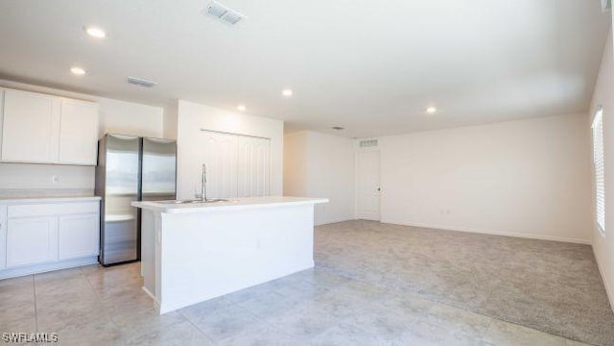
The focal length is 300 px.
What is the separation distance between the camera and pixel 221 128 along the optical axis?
5.26 metres

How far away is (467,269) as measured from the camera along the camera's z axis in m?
3.91

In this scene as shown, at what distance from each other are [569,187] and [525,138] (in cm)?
118

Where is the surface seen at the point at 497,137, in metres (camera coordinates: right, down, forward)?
(4.10, -0.75, 6.37)

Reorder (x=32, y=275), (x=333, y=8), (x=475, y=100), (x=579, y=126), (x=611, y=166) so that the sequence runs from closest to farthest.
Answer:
(x=333, y=8)
(x=611, y=166)
(x=32, y=275)
(x=475, y=100)
(x=579, y=126)

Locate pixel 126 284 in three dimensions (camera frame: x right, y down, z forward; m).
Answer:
(-2.04, 1.26, 3.34)

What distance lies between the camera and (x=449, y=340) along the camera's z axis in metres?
2.20

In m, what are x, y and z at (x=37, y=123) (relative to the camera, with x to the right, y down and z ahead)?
(-3.48, -0.64, 3.83)

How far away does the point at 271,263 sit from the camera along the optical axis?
353 centimetres

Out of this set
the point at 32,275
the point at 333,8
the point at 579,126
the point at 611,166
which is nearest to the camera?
the point at 333,8

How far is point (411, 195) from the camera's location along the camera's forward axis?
7695 mm

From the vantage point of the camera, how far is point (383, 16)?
2311 millimetres

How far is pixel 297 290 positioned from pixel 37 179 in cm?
399

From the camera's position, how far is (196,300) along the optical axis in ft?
9.39

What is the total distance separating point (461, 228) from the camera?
22.5 ft

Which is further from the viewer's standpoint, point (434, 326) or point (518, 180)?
point (518, 180)

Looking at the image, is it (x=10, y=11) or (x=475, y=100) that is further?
(x=475, y=100)

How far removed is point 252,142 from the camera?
5805 mm

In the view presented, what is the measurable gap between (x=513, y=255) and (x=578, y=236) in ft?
6.56

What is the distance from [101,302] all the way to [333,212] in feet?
19.3

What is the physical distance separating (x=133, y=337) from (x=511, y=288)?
3.68 meters

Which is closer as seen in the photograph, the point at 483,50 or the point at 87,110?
the point at 483,50

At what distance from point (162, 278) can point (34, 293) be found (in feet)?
5.24
